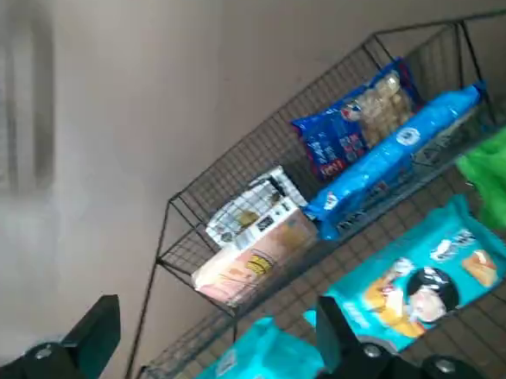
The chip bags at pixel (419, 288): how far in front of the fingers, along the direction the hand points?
3.8 cm.
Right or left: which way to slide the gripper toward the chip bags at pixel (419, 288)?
Right.
